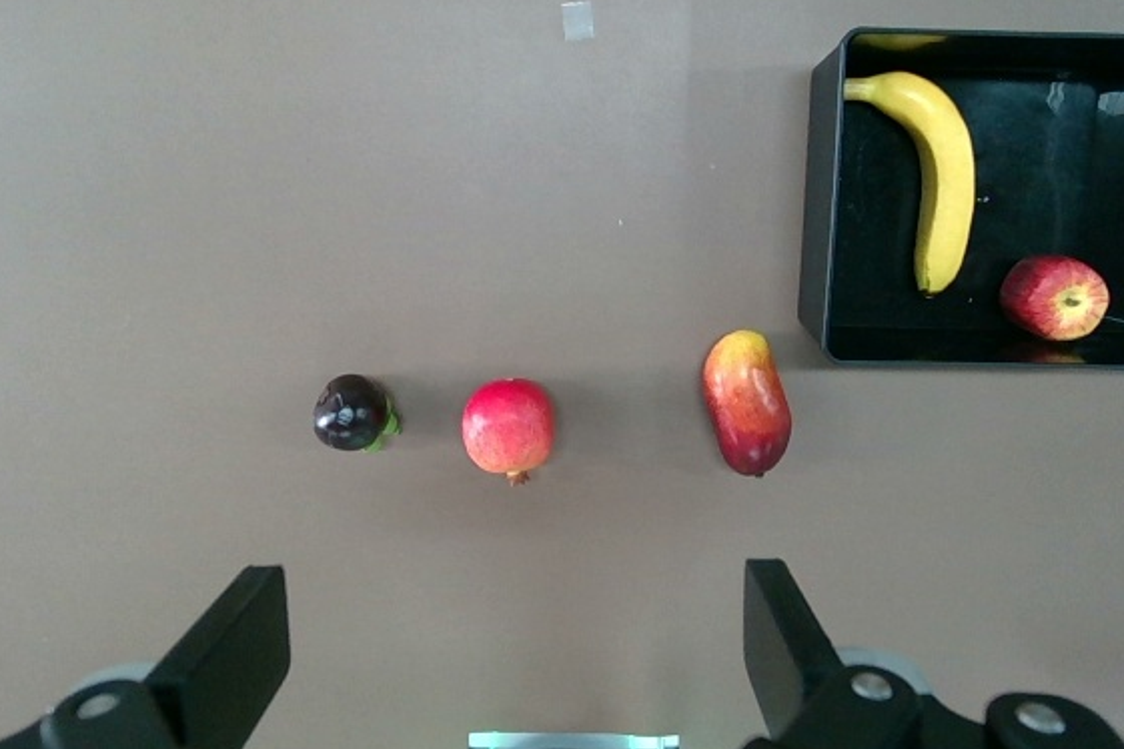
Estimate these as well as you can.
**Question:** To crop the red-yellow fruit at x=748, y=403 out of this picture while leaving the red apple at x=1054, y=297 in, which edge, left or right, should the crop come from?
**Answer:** left

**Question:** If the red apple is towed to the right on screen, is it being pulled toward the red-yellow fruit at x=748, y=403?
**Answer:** no

